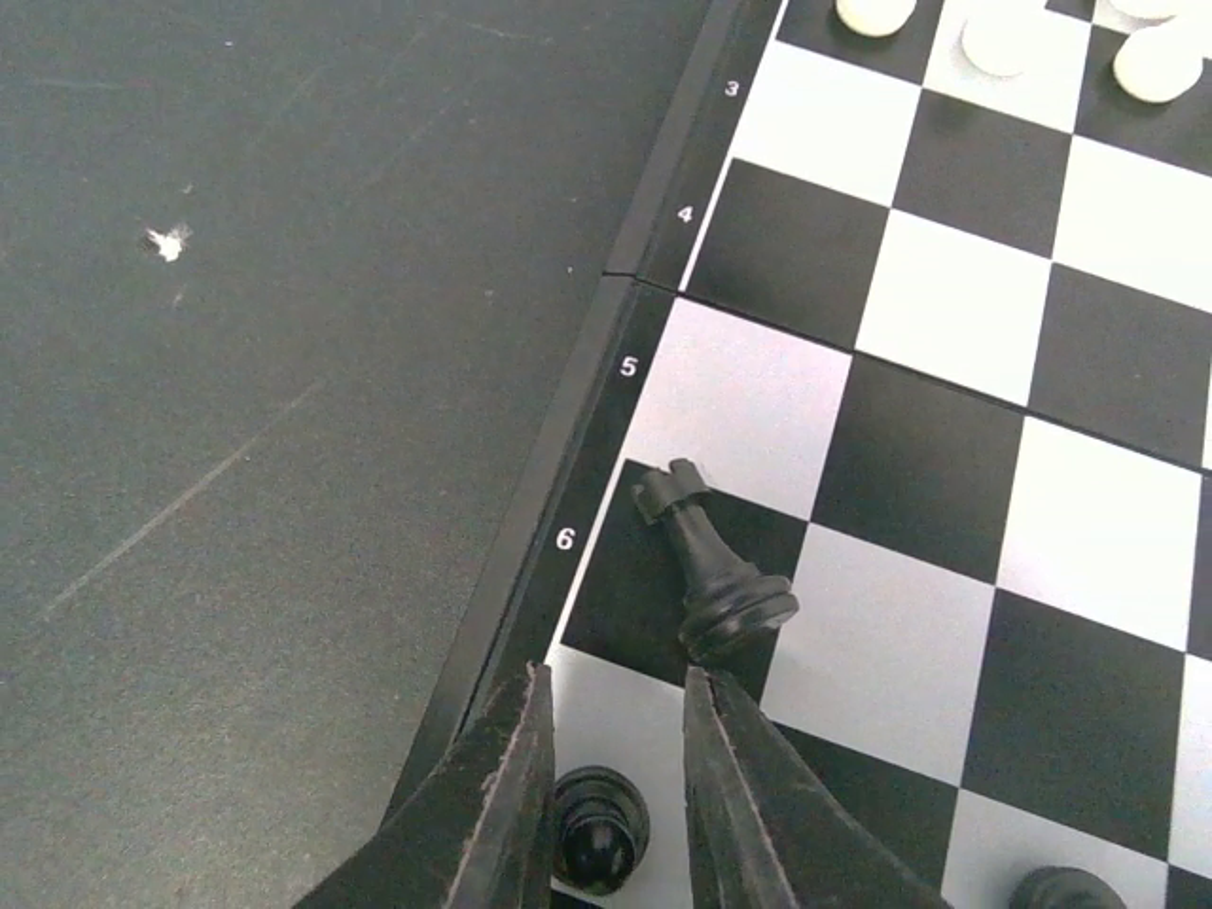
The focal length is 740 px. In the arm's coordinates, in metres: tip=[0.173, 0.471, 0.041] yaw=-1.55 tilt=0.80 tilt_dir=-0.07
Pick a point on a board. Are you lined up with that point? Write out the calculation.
Board: at (911, 311)
Spot straight below the gripper: (610, 715)
Error right in the picture ~ 0.054 m
Error up in the picture ~ 0.068 m
Picture right, in the arm's axes = (cos(yaw), sin(yaw)) = (cos(-1.55), sin(-1.55)) = (0.021, -1.000)
Picture up, in the arm's axes = (-sin(yaw), cos(yaw)) = (1.000, 0.021)
Move = error right * picture right + error up * picture up = 0.054 * (0.021, -1.000) + 0.068 * (1.000, 0.021) = (0.069, -0.053) m
New position = tip + move = (0.173, 0.471) + (0.069, -0.053) = (0.242, 0.418) m
Length of the move = sqrt(0.069**2 + (-0.053)**2) = 0.087 m
Lined up (within 0.02 m)? 0.087 >= 0.02, so no
